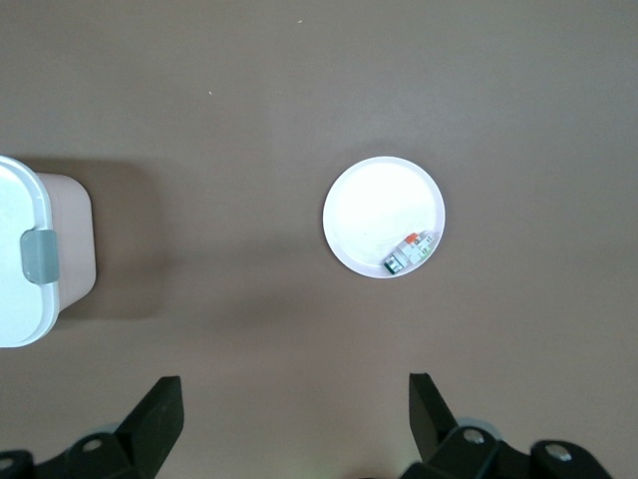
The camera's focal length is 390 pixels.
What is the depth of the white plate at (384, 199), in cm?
59.6
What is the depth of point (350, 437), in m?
0.660
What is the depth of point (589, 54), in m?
0.561
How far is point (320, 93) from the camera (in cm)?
57.4
